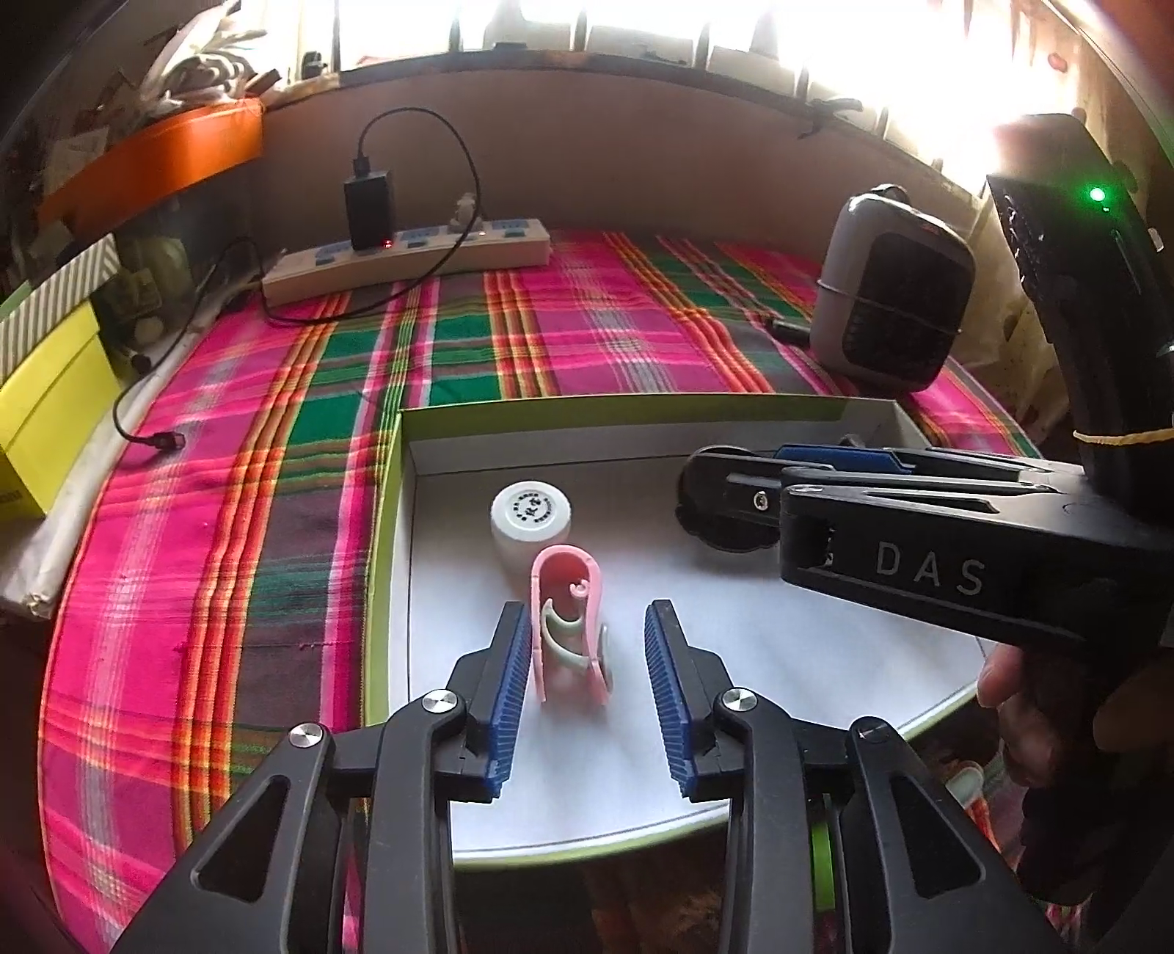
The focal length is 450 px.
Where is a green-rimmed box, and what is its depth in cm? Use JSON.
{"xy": [588, 787], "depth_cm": 11.1}
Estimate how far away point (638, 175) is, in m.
0.419
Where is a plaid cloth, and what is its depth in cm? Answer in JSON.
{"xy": [210, 621], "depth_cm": 12.7}
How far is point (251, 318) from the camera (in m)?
0.285
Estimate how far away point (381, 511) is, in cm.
12.5
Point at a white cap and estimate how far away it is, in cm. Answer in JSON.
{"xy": [532, 511], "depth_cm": 15.1}
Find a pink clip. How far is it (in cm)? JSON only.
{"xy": [564, 574], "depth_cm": 14.1}
